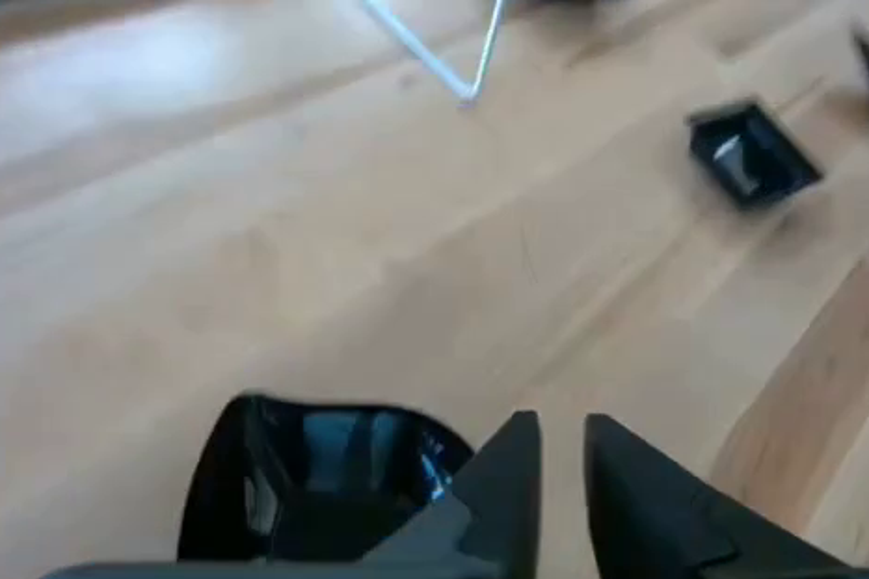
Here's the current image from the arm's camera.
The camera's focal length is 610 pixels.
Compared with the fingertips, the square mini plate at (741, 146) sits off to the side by 0.112 m right.
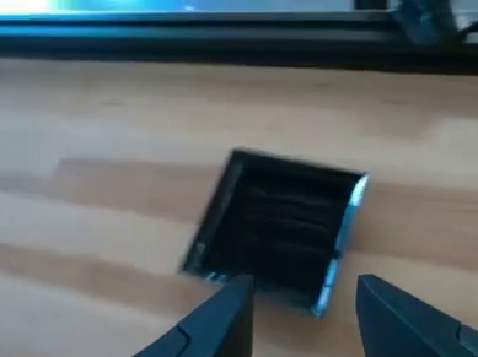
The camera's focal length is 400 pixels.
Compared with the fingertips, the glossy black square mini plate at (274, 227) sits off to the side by 0.010 m left.
